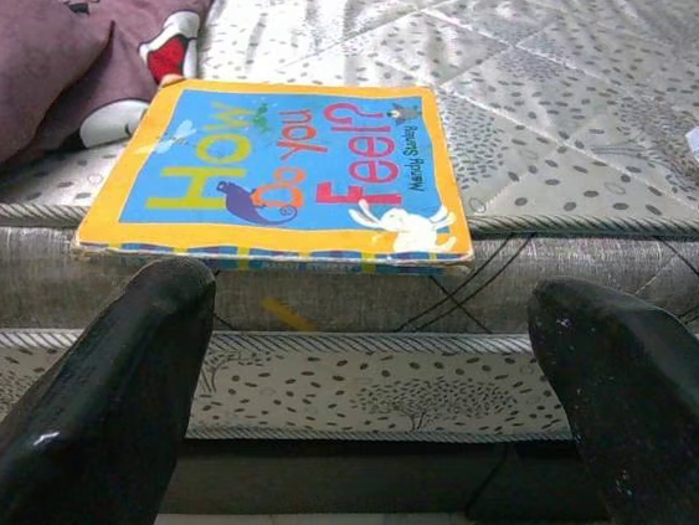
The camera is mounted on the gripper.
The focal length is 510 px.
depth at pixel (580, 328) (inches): 3.3
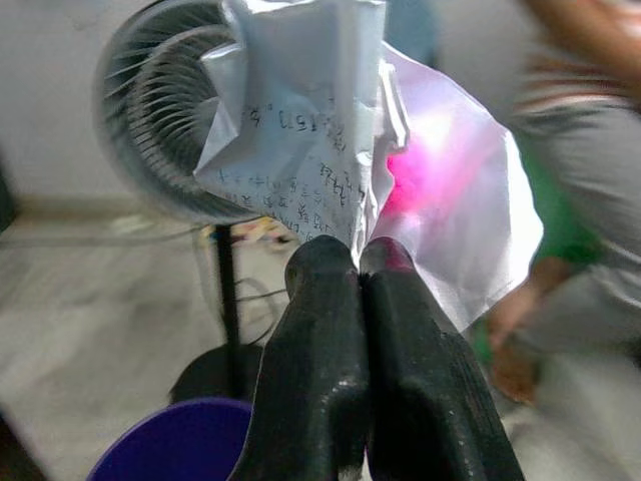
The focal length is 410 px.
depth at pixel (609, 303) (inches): 24.7
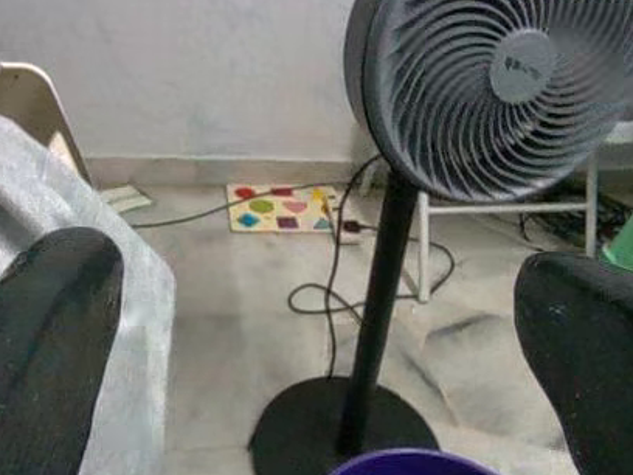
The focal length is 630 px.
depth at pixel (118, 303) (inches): 4.2
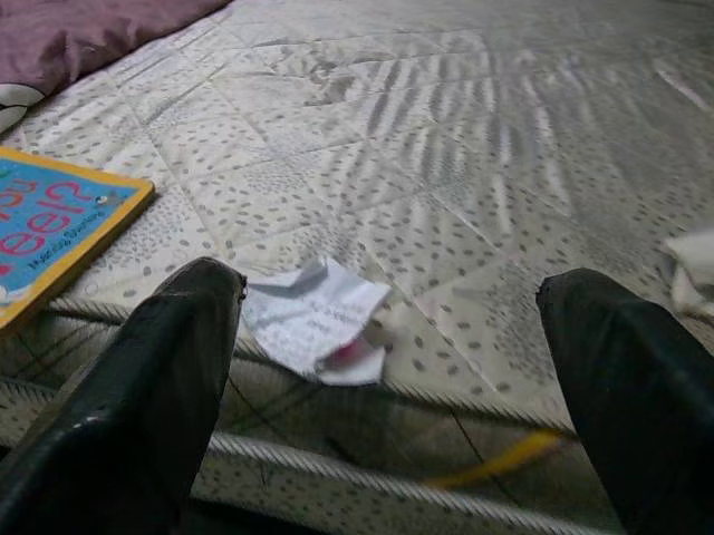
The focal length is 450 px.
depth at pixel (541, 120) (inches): 22.4
